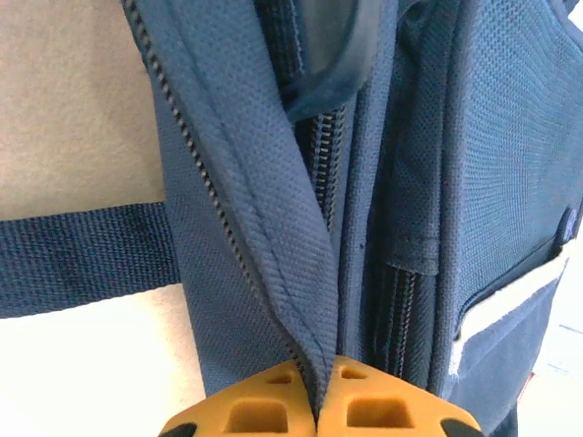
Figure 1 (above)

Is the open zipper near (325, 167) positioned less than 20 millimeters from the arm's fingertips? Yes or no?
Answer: no
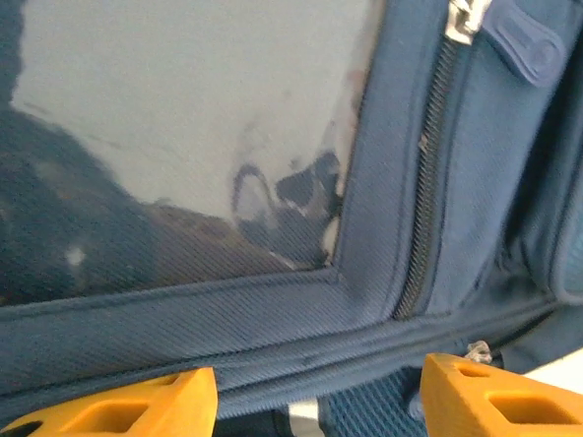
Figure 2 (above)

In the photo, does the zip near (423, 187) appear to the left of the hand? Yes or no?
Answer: no
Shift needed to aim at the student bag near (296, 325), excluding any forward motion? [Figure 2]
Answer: 5 millimeters to the left and 9 millimeters up, roughly.
